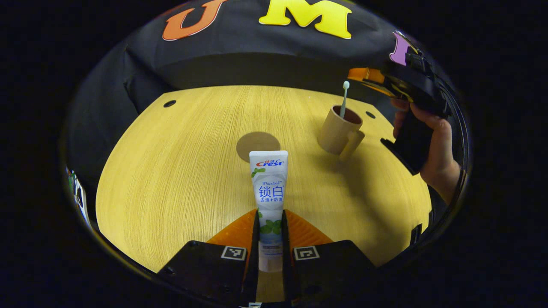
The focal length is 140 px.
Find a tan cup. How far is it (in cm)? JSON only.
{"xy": [338, 132], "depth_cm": 23.1}
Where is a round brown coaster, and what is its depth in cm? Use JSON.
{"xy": [254, 143], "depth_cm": 26.3}
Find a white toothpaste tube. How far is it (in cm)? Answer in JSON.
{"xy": [269, 184], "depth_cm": 11.9}
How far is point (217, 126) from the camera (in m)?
0.287
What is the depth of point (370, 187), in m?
0.226
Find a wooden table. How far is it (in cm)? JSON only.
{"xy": [180, 171], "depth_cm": 20.7}
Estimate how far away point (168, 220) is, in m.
0.148
